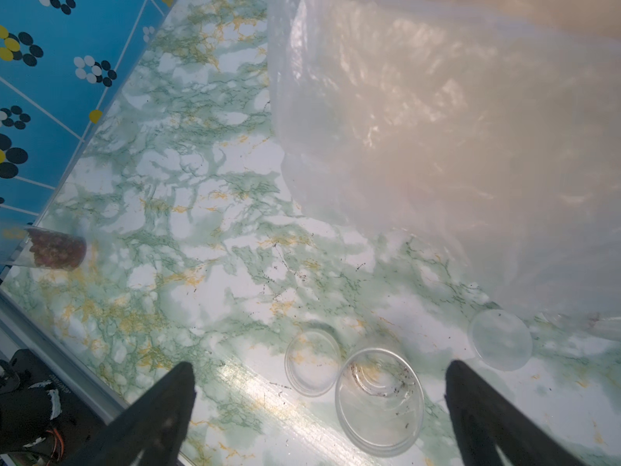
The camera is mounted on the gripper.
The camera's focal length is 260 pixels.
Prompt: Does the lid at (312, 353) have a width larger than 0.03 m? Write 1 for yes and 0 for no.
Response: 1

